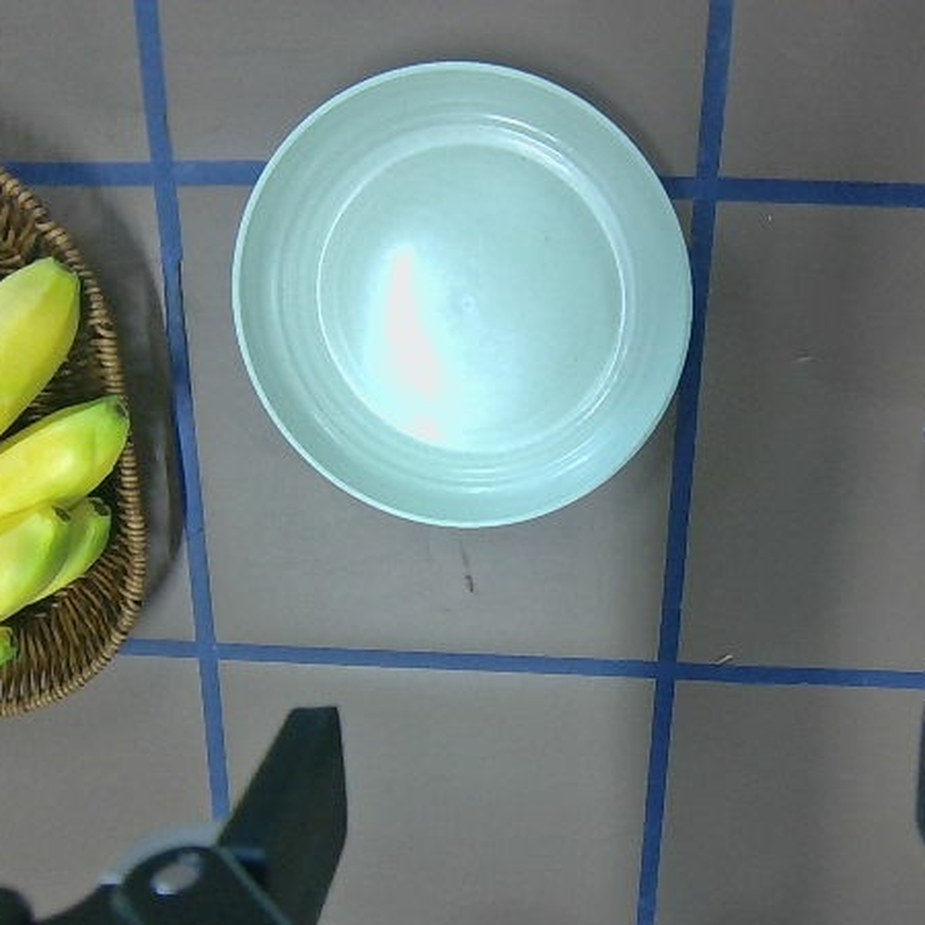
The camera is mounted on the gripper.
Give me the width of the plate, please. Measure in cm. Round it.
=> Just about 19 centimetres.
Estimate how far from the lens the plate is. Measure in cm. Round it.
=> The plate sits about 42 centimetres away.
